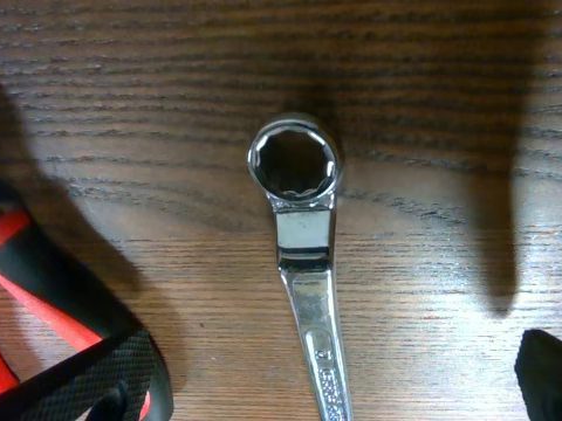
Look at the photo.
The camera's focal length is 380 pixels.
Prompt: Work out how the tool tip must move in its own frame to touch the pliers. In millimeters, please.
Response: 73 to the left, 17 up, 7 forward

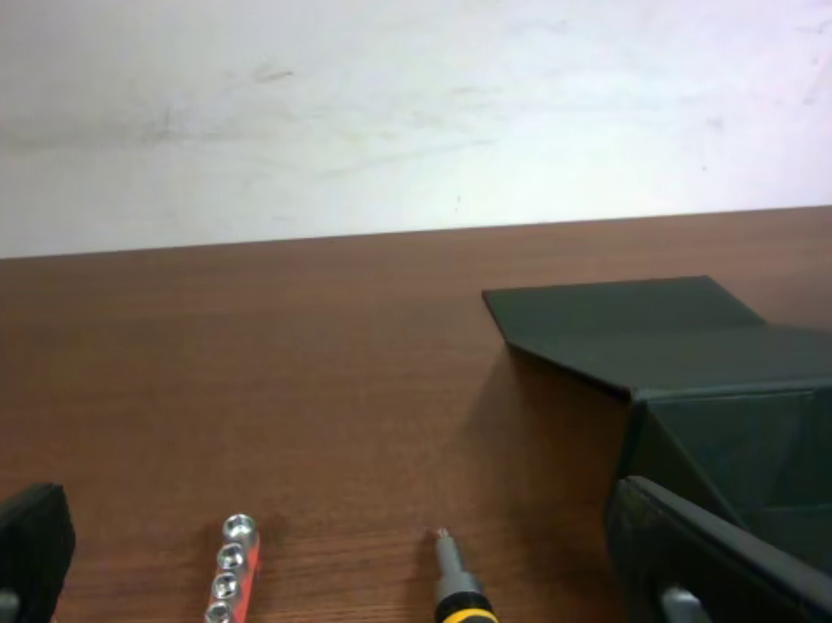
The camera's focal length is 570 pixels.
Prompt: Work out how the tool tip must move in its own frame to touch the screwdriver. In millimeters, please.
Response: 46 to the right, 141 down, 90 forward

